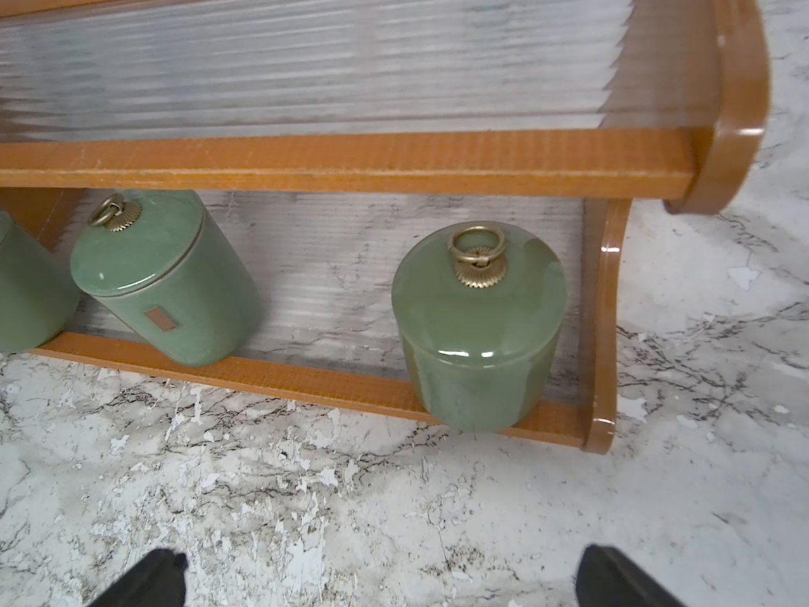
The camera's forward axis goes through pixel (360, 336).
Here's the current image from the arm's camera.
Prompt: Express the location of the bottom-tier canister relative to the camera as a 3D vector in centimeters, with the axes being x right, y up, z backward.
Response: 4.4, 0.3, -17.2

